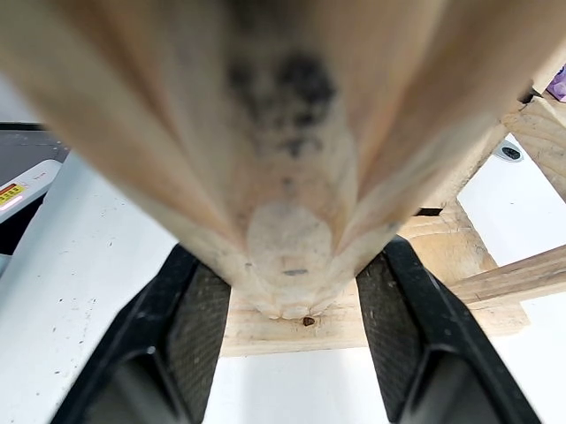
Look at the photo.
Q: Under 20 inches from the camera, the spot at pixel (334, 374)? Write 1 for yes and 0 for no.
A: 1
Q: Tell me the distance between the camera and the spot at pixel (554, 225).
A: It's about 11.7 inches away.
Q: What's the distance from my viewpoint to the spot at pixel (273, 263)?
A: Depth: 2.6 inches.
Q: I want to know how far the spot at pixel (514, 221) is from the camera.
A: Roughly 11.6 inches.
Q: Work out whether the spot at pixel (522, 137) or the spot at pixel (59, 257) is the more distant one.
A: My answer is the spot at pixel (59, 257).
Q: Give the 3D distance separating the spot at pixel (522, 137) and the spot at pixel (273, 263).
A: About 8.0 inches apart.
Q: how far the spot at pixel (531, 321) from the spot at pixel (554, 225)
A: Roughly 5.6 inches in a straight line.
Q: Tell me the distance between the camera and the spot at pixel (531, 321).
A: 8.8 inches.
